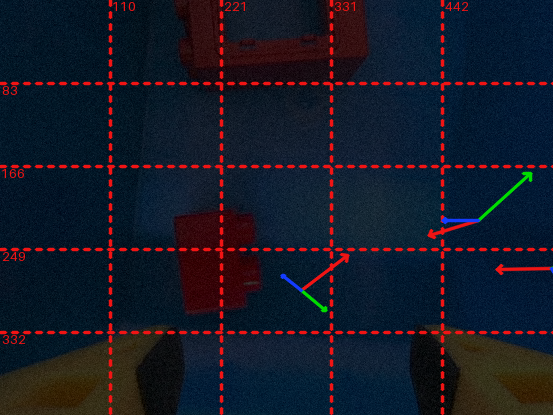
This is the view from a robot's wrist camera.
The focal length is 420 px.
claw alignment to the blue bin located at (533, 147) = Right by 3 inches / up by 1 inch.
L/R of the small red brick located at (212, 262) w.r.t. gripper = Left.
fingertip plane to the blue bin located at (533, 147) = 2 inches.
